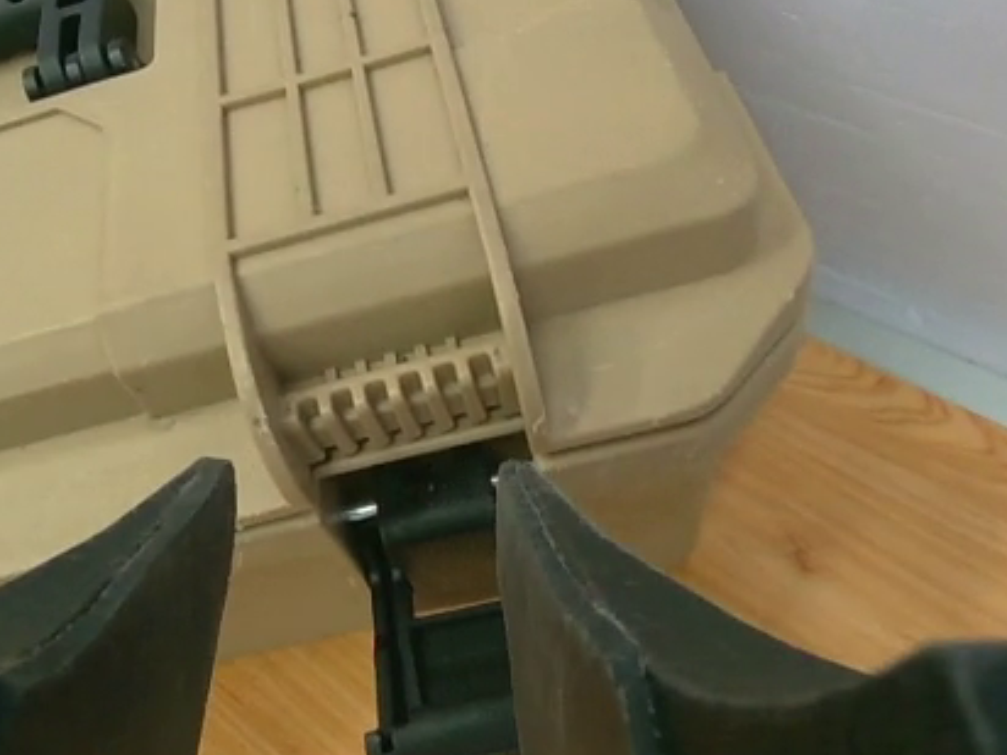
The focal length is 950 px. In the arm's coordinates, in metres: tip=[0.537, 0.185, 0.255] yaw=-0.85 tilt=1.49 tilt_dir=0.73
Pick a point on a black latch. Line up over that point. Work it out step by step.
Black latch: at (446, 690)
Spot straight below the gripper: (452, 664)
Error right in the image: about -0.002 m
Error up in the image: about -0.006 m
Image right, in the arm's axes = (cos(yaw), sin(yaw)) = (cos(-0.85), sin(-0.85)) = (0.660, -0.751)
Image up, in the arm's axes = (-sin(yaw), cos(yaw)) = (0.751, 0.660)
Move = error right * image right + error up * image up = -0.002 * (0.660, -0.751) + (-0.006) * (0.751, 0.660) = (-0.006, -0.002) m
New position = tip + move = (0.537, 0.185) + (-0.006, -0.002) = (0.531, 0.183) m
Length of the move = sqrt((-0.006)^2 + (-0.002)^2) = 0.006 m
Lined up already (within 0.02 m)? 0.006 < 0.02, so yes
